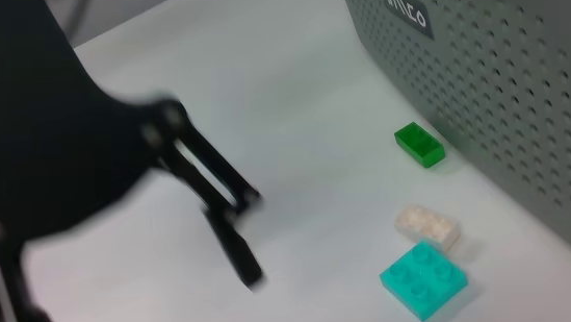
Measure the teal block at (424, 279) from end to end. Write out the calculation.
Physical size ≈ 3.2 cm
Edge pixels: (399, 301), (447, 260)
Apparent size = √((447 − 399)² + (301 − 260)²) = 63 px
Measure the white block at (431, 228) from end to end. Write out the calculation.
Physical size ≈ 3.4 cm
Edge pixels: (399, 215), (458, 240)
Apparent size = √((458 − 399)² + (240 − 215)²) = 64 px
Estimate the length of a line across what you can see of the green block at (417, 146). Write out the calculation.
Physical size ≈ 1.8 cm
Edge pixels: (409, 155), (430, 134)
Apparent size = √((430 − 409)² + (155 − 134)²) = 30 px
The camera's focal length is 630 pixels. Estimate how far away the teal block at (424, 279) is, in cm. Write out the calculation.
Distance = focal length × physical size / apparent size = 630 × 3.2 / 63 = 32.0 cm
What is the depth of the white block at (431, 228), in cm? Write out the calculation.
Distance = focal length × physical size / apparent size = 630 × 3.4 / 64 = 33.5 cm
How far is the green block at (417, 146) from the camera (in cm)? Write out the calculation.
Distance = focal length × physical size / apparent size = 630 × 1.8 / 30 = 37.8 cm
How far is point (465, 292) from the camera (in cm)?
31.7
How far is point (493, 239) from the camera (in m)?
0.332
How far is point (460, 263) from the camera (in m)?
0.330
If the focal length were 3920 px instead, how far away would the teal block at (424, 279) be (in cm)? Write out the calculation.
Distance = focal length × physical size / apparent size = 3920 × 3.2 / 63 = 199.1 cm
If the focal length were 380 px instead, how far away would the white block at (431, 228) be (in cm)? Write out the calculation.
Distance = focal length × physical size / apparent size = 380 × 3.4 / 64 = 20.2 cm
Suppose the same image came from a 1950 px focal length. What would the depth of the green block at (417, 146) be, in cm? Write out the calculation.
Distance = focal length × physical size / apparent size = 1950 × 1.8 / 30 = 117.0 cm
